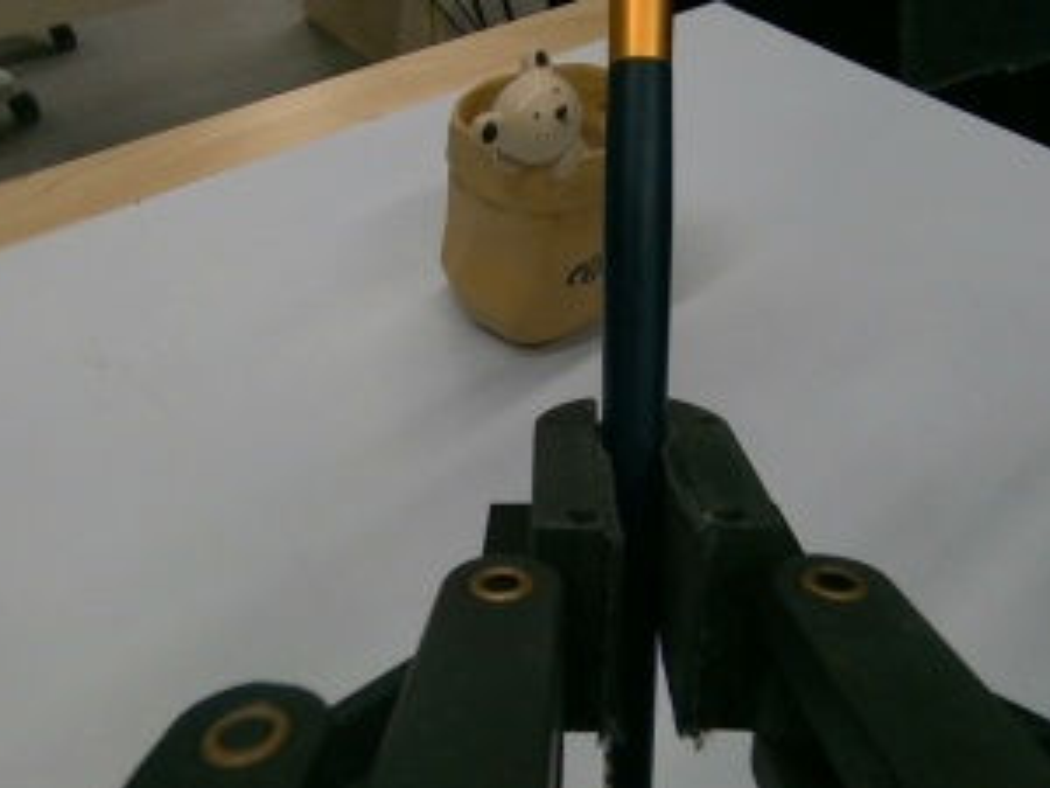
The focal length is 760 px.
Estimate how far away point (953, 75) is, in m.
0.13
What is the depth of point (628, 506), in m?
0.08
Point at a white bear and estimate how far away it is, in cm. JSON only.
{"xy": [526, 131], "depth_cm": 22.3}
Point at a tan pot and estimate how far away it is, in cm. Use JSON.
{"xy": [523, 232], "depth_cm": 25.7}
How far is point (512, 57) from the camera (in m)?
0.50
